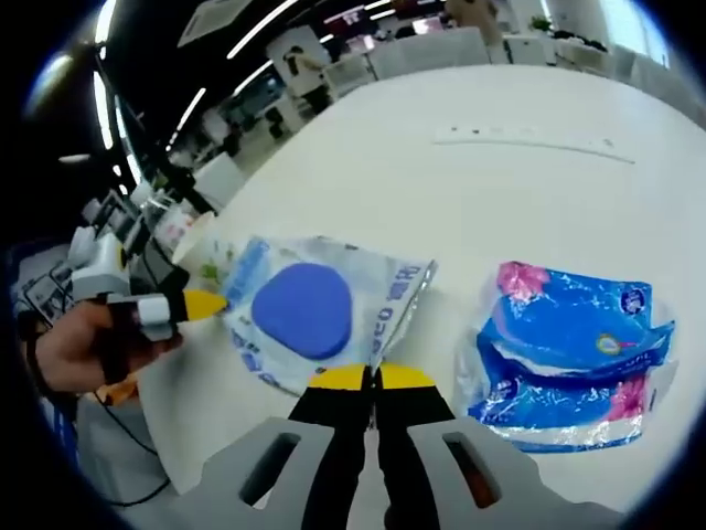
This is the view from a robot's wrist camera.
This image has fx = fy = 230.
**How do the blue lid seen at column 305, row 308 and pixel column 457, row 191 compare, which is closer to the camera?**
blue lid seen at column 305, row 308

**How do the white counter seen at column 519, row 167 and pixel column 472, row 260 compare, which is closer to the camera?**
pixel column 472, row 260

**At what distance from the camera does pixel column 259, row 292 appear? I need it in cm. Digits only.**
20.3

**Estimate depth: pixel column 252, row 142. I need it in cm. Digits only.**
379.7

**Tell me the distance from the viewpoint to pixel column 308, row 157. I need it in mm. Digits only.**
411

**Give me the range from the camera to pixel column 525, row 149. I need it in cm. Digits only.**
19.2

